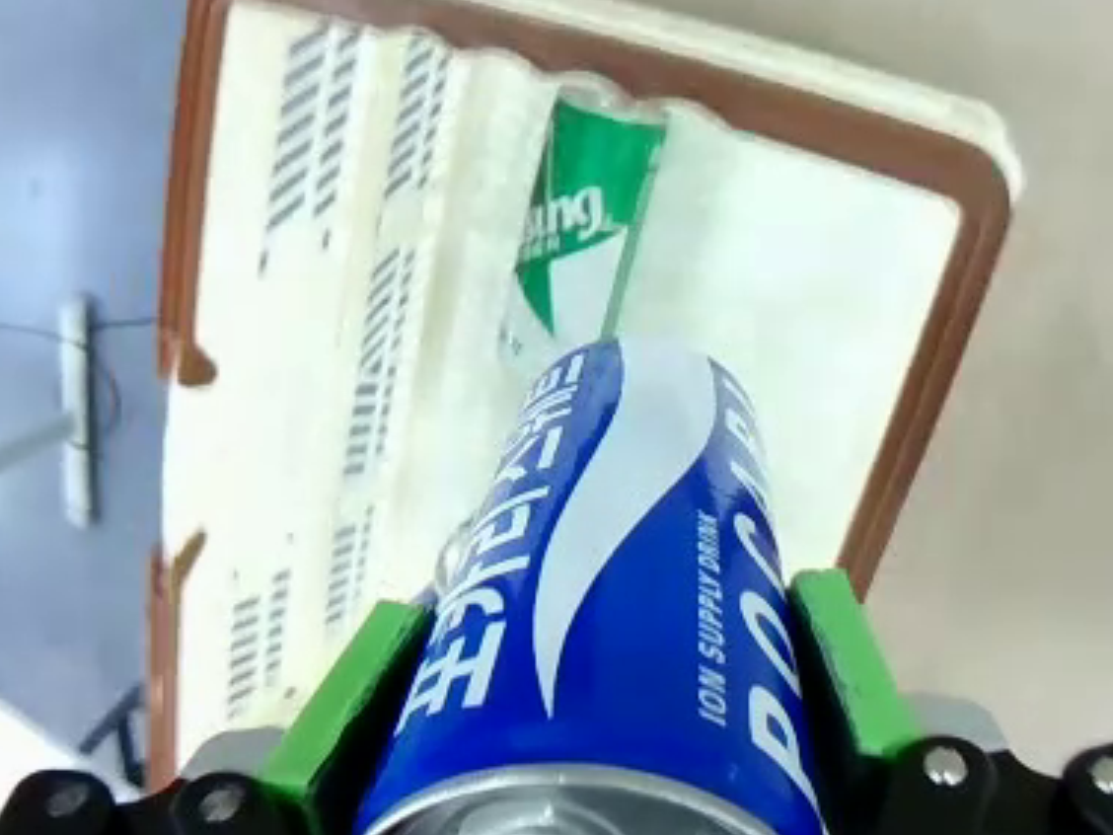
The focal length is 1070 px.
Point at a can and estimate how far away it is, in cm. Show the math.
Position in the image: (602, 134)
Opposite edges: (529, 217), (635, 245)
Size in the image = √((635 - 529)² + (245 - 217)²) = 110 px
True size ≈ 4.7 cm
Distance from the camera = focal length · true size / size in the image = 1070 · 4.7 / 110 = 45.7 cm
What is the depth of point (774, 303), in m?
0.486
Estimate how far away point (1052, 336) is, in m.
0.447
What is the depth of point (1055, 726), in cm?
49.5
